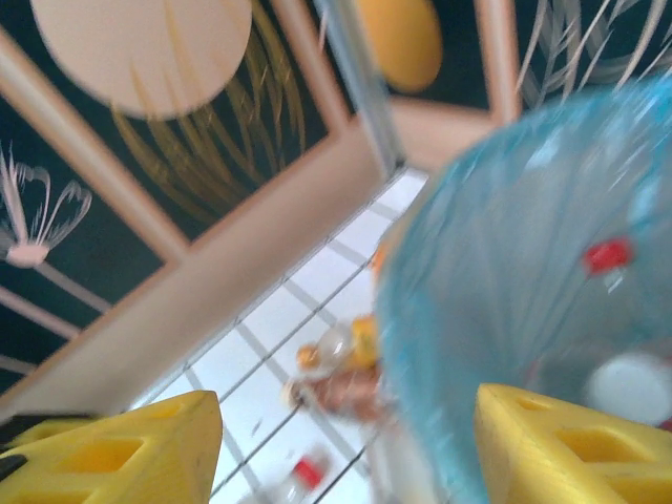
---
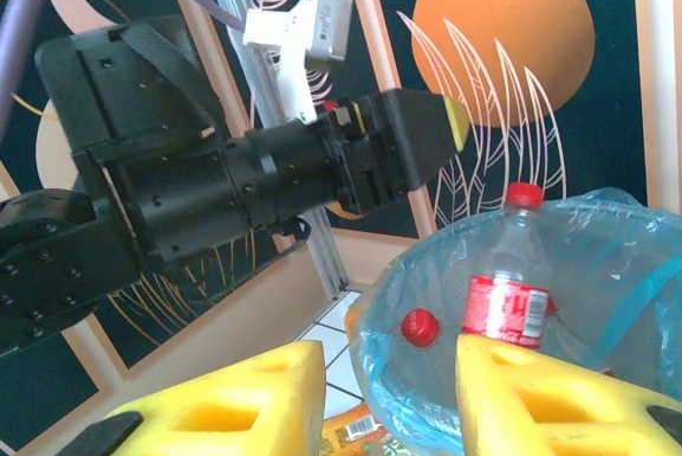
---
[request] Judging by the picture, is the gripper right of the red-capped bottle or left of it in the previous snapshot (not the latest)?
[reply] Left.
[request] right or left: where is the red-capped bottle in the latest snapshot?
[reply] Right.
